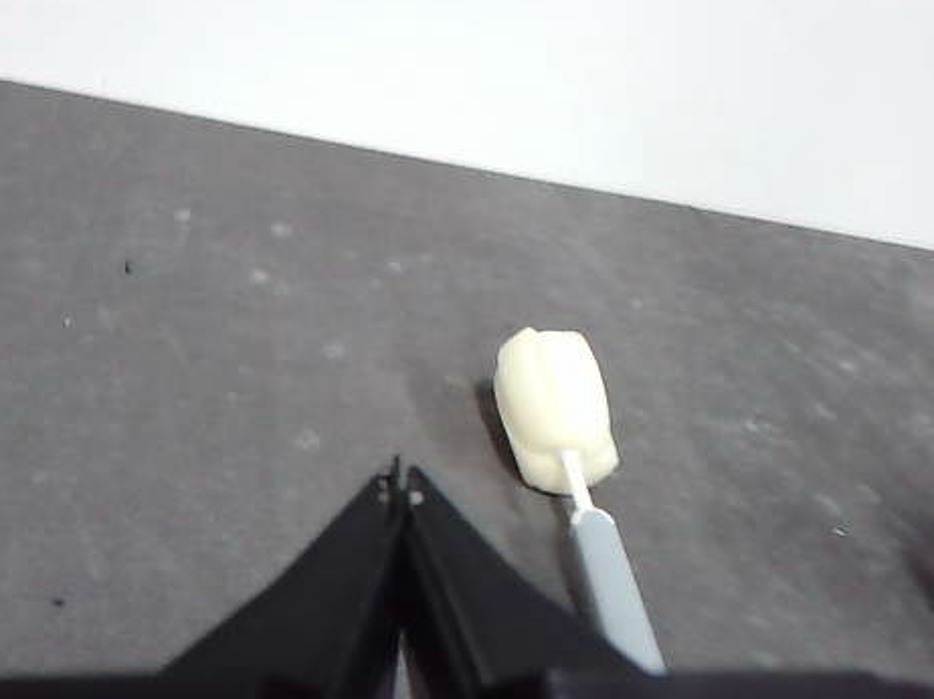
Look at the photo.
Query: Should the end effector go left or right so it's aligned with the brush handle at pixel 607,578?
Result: Right
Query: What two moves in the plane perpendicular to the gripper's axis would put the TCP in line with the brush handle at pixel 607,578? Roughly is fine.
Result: Right: 0.08 metres / down: 0.16 metres
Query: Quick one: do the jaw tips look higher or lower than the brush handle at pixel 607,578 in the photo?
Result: Higher
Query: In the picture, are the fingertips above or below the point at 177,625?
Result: Above
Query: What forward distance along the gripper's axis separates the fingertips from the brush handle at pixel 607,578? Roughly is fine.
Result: 0.20 metres
